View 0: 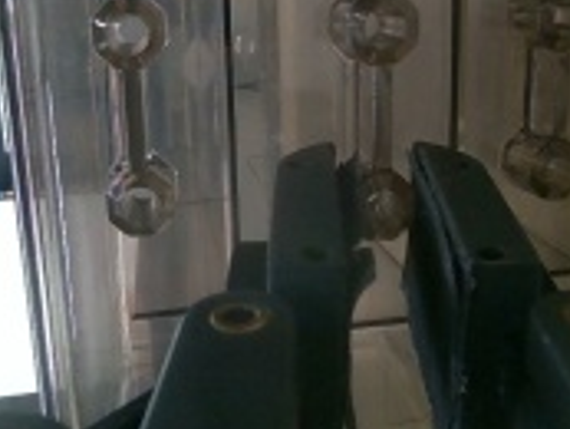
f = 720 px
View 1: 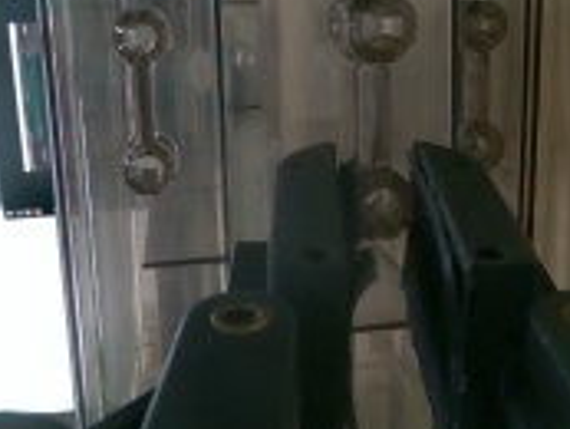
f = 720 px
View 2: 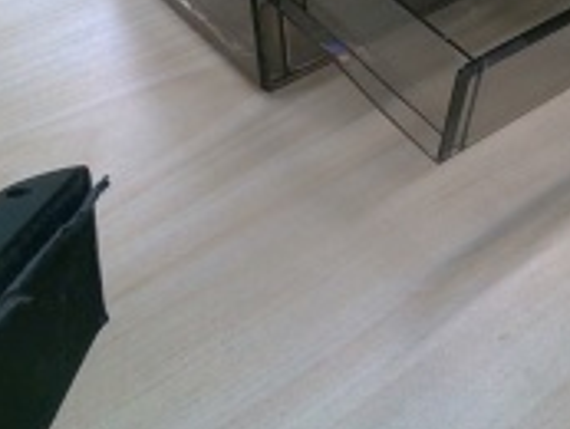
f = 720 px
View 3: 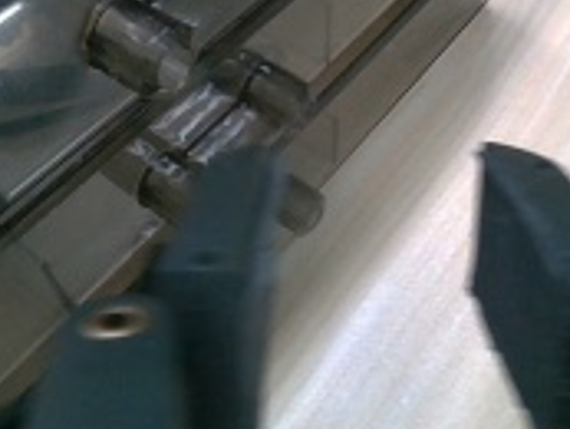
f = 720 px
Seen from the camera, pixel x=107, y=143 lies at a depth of 104 mm.
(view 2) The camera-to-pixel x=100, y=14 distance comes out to 269 mm.
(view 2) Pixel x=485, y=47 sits 243 mm from the camera.
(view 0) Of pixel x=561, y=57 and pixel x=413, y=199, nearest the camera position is pixel x=413, y=199.
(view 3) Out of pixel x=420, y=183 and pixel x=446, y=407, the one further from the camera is pixel x=420, y=183.
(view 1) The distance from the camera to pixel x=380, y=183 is 102 mm.
